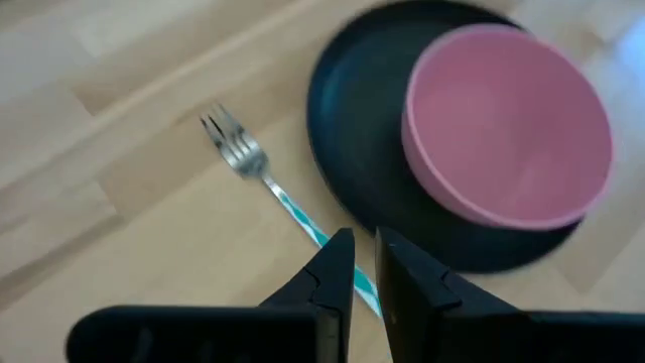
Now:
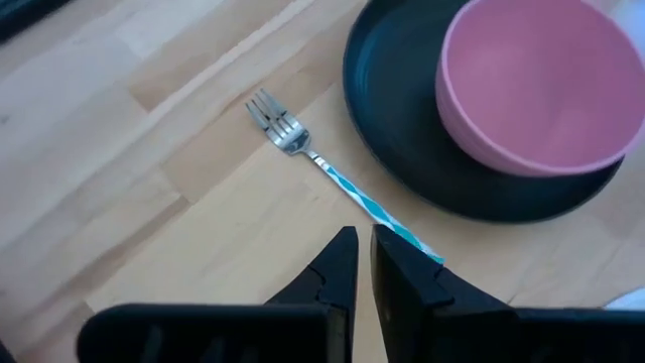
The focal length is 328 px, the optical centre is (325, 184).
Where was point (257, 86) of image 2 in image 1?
[215, 101]
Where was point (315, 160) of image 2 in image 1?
[270, 186]
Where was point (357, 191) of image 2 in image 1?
[310, 223]
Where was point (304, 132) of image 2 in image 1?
[261, 155]
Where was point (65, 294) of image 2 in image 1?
out of view
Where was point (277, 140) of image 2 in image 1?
[231, 160]
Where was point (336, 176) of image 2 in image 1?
[290, 206]
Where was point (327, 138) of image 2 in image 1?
[282, 165]
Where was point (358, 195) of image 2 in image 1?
[311, 227]
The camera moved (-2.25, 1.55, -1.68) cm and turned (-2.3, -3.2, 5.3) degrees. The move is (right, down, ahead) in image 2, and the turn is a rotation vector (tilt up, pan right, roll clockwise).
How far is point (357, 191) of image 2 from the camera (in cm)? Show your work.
In image 1: (310, 223)
Lens distortion: small
With the camera's turn undone = (310, 223) rotated by (2.3, 3.2, -5.3) degrees = (331, 210)
Disparity in x = 331 - 357 = -26 px
Pixels from centre = 331 - 325 = 6 px
Depth = (focal length * move right - pixels from centre * move ahead) / disparity = (328 * (-2.25) - 6 * (-1.68)) / (-26) = (-738 - (-10.08)) / (-26) = -727.92 / (-26) = 28.0 cm
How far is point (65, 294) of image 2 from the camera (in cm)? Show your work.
In image 1: out of view, so can't triangulate
Depth by eye: about 25.2 cm
